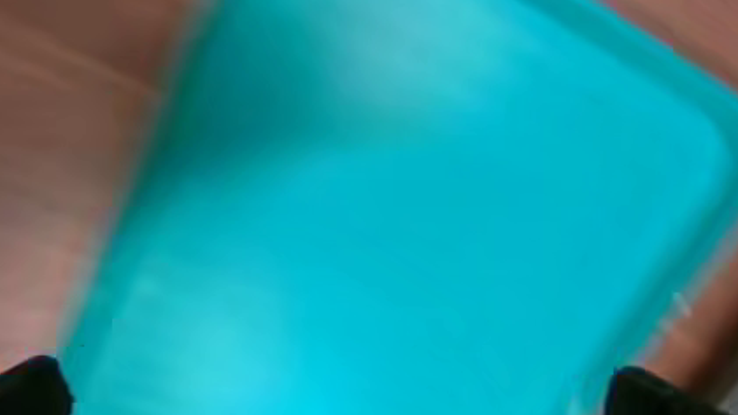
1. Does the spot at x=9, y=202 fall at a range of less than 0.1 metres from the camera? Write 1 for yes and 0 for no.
0
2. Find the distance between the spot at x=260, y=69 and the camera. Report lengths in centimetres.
About 26.0 centimetres from the camera.
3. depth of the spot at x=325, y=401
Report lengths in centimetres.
Approximately 33.8 centimetres.
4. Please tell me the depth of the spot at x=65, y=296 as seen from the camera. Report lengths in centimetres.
About 28.7 centimetres from the camera.
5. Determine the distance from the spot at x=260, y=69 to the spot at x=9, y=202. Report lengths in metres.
Approximately 0.137 metres.
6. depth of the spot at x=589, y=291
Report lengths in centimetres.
The camera is 34.2 centimetres from the spot at x=589, y=291.
